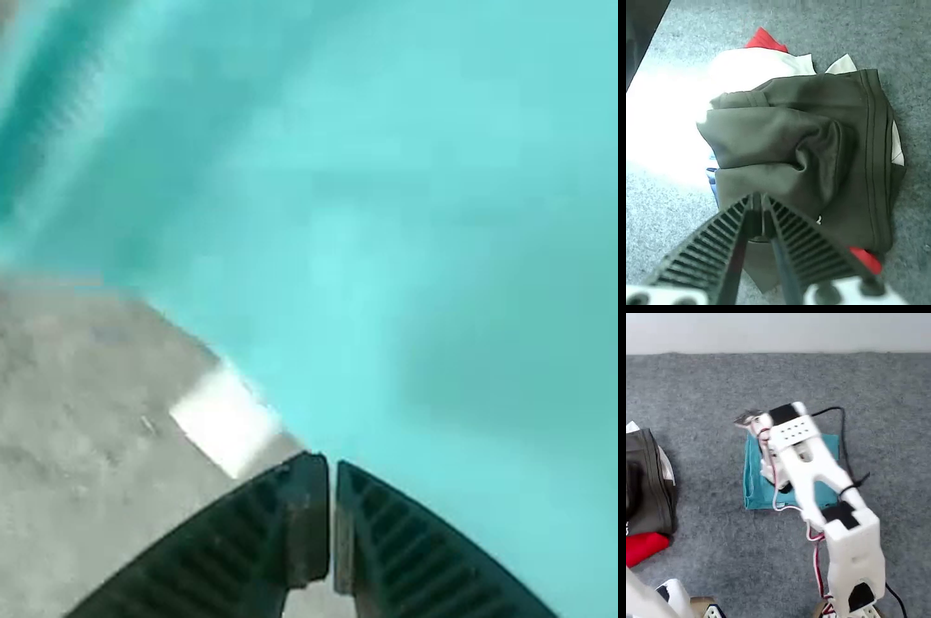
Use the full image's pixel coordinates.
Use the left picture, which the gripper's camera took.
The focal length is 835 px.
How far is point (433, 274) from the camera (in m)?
0.147
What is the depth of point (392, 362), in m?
0.157
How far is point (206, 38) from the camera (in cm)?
13.2
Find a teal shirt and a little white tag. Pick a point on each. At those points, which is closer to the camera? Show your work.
Teal shirt: pixel (557, 178), depth ≈ 14.3 cm
Little white tag: pixel (223, 416), depth ≈ 17.9 cm
Depths: 14.3 < 17.9
Answer: teal shirt
